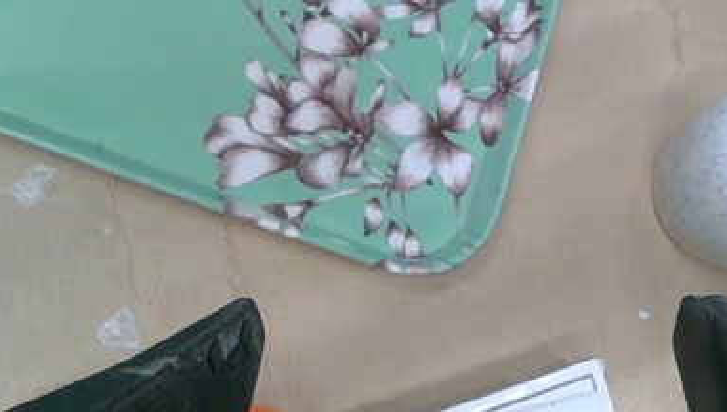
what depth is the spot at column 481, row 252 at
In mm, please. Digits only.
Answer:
406
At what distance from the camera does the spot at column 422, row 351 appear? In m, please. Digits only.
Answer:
0.389
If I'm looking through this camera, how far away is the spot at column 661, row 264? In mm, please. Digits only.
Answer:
432
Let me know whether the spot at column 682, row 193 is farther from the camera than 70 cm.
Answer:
No.
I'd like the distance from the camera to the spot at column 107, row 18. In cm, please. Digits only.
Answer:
37.9
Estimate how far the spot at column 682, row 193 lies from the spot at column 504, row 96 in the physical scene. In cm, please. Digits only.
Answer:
10.5
